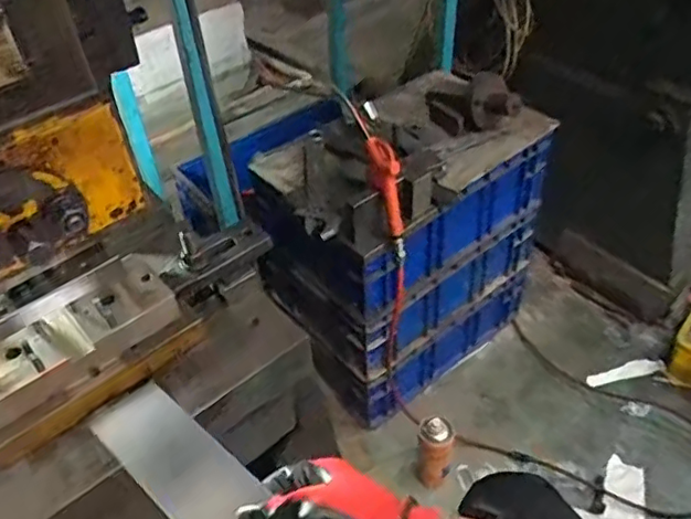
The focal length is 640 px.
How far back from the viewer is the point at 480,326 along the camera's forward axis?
4.614ft

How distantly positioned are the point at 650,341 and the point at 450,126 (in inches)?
26.26

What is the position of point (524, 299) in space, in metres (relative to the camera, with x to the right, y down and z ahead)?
(0.418, 0.094, 1.500)

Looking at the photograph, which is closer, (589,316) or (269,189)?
(269,189)

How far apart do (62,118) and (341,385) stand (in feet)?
3.266

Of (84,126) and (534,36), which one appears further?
(534,36)

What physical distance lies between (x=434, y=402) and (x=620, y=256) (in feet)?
1.859

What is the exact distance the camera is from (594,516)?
1.161m

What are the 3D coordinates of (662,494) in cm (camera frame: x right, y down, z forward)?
(58.3, 43.1, 118.3)

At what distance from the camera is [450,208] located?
3.595 ft

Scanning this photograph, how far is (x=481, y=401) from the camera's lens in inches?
52.63

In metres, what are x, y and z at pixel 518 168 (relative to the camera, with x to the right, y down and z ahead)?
(0.317, -0.167, 1.184)

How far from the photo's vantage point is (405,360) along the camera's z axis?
132.1 cm

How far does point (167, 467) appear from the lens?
48.8cm

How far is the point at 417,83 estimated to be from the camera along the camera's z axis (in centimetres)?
131.2

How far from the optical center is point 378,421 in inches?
51.89

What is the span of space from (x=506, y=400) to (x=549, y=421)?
0.308ft

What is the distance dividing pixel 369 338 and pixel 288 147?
0.372 m

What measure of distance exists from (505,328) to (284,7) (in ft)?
6.279

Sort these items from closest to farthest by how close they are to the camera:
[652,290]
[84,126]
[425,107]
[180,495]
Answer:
[84,126]
[180,495]
[425,107]
[652,290]

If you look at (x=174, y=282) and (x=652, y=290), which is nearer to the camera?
(x=174, y=282)

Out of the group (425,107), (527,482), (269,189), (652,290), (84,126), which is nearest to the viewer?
(84,126)

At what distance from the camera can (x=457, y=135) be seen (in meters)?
1.222
